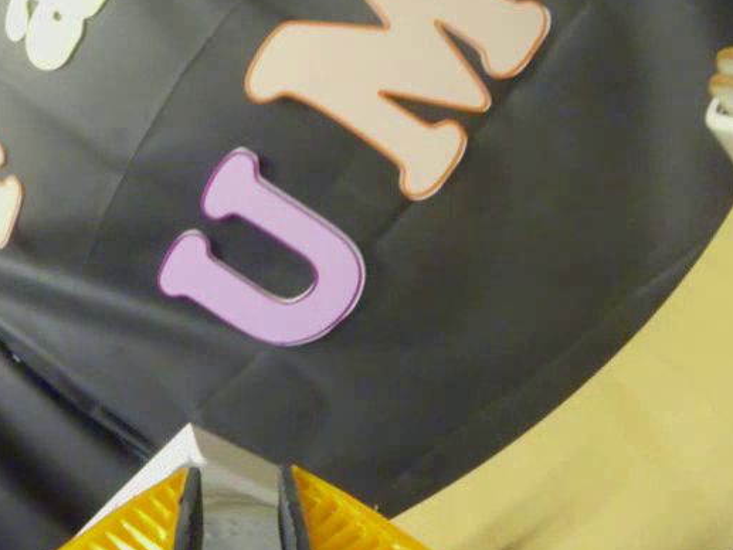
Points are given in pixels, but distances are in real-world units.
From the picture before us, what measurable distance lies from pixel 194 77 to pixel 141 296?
1.269 feet

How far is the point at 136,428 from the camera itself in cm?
63.6

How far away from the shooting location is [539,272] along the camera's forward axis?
58.0 cm

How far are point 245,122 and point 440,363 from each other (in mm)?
447

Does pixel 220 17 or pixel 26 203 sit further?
pixel 26 203

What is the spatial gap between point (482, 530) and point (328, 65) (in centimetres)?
70.8

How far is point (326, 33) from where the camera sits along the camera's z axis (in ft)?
1.694

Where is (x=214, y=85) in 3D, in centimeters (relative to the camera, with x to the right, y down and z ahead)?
(-18.7, -29.3, 53.9)

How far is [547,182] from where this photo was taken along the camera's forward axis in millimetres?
551

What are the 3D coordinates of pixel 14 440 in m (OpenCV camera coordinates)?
(-0.615, 0.350, 0.589)

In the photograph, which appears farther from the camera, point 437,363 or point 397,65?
point 437,363

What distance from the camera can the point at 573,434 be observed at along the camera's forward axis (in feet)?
1.766

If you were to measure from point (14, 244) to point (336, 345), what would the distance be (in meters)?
0.603

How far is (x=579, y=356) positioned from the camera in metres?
0.610

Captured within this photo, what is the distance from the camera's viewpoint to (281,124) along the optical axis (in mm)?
551

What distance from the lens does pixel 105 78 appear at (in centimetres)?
54.1

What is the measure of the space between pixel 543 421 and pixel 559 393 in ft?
0.171

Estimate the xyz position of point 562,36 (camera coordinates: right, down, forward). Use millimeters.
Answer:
(294, -356, 500)

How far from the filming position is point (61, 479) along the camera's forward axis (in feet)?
1.953

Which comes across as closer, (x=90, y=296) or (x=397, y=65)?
(x=397, y=65)

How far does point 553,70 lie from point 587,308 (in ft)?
1.177
